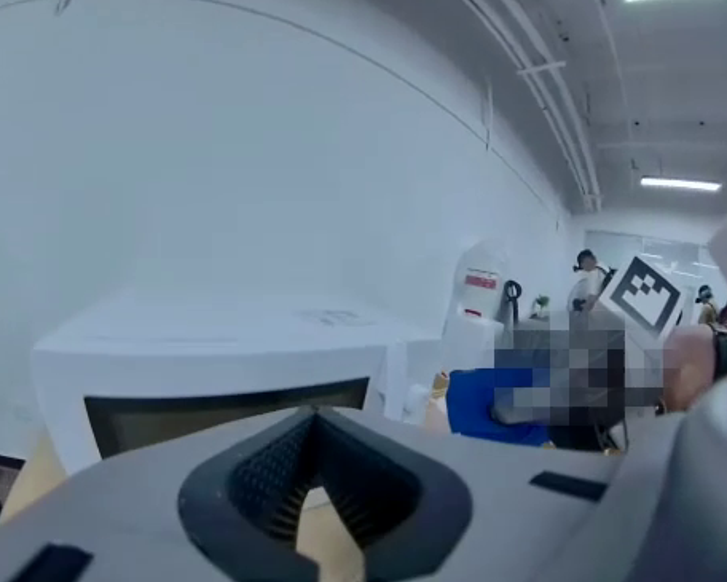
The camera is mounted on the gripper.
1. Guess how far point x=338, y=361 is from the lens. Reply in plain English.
23 cm or so.
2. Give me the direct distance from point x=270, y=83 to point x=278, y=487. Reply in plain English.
It's about 116 cm.
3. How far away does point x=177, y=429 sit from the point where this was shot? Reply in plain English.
Around 15 cm.
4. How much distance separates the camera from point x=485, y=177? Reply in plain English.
It's about 164 cm away.
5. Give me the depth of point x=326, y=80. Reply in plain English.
That's 86 cm.
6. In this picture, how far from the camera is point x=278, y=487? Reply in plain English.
About 7 cm.
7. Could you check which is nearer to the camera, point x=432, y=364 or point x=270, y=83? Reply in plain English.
Pretty sure it's point x=432, y=364.
